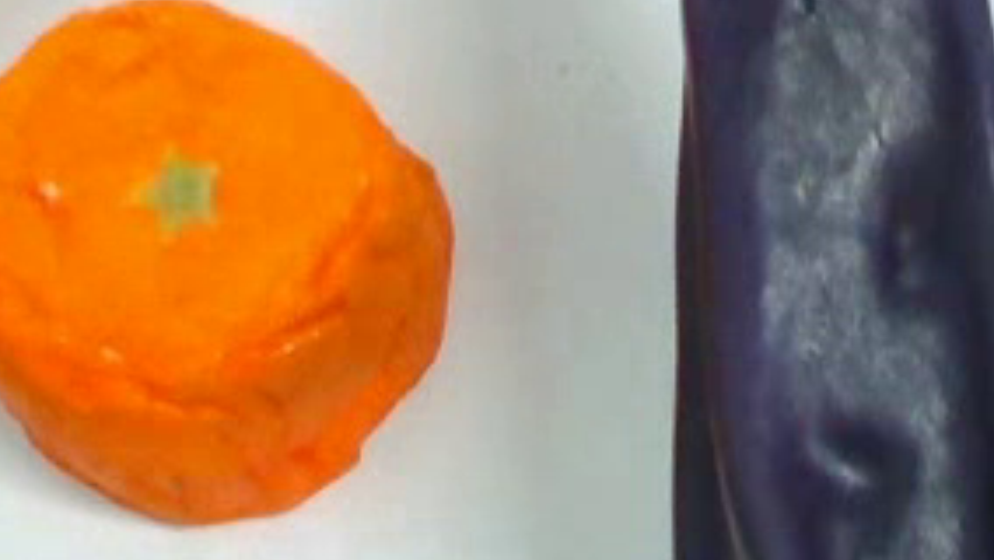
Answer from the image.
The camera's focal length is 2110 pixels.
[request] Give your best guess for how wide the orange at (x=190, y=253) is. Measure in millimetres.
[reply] 63 mm
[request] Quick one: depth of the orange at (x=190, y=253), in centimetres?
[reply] 23.6 cm
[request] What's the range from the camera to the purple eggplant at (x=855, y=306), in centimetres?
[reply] 19.5 cm
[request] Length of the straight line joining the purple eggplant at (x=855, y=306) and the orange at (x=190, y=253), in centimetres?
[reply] 8.0 cm
